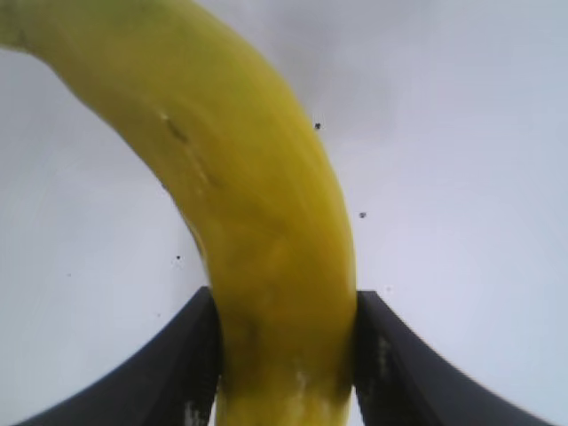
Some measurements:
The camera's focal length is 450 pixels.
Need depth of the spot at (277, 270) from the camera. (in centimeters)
10.2

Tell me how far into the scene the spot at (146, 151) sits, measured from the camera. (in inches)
4.1

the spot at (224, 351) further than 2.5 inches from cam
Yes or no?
yes

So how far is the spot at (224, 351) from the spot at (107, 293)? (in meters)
0.138

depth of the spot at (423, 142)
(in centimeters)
21.2

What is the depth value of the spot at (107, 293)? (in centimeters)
22.8

